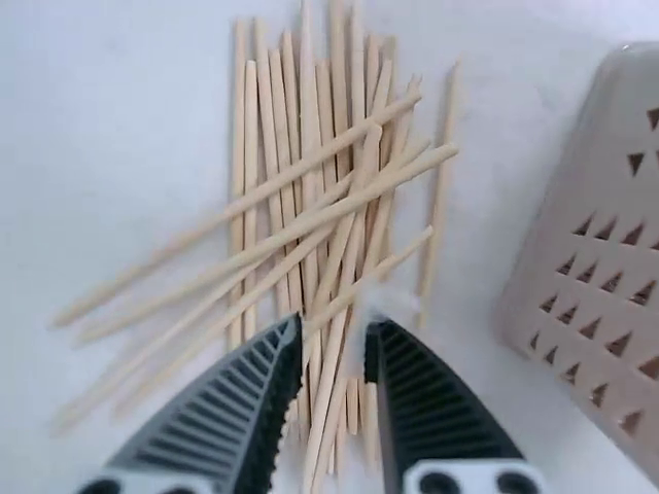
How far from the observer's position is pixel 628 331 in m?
0.131

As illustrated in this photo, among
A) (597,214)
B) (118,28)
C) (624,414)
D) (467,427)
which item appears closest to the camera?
(467,427)

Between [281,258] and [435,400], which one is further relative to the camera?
[281,258]

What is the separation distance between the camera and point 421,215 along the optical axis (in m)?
0.206

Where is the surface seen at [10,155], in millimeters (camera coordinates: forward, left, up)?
(211, 145, 42)

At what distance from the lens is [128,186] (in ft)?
0.688

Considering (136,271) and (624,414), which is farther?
(136,271)

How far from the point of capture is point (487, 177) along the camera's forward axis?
204mm

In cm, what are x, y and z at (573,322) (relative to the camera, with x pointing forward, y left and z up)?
(15.9, -8.3, -2.5)

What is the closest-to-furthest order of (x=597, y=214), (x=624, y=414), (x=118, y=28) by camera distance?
(x=624, y=414)
(x=597, y=214)
(x=118, y=28)

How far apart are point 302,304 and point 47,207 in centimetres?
12.4

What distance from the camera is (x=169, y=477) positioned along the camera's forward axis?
7.6 cm

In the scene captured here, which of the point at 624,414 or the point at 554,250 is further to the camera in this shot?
the point at 554,250

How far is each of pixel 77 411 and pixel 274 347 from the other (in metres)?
0.159

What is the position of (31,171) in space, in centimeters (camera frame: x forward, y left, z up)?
(21.1, 13.5, 3.5)

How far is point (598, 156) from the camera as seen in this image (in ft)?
0.581

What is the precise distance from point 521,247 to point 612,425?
0.094 m

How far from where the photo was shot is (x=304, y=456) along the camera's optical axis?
0.217 meters

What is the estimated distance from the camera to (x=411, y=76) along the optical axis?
0.199 m

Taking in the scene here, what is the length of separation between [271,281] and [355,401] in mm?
66

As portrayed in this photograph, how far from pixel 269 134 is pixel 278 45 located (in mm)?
38

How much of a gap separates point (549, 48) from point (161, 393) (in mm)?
232

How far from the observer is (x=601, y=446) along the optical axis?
21.7 cm
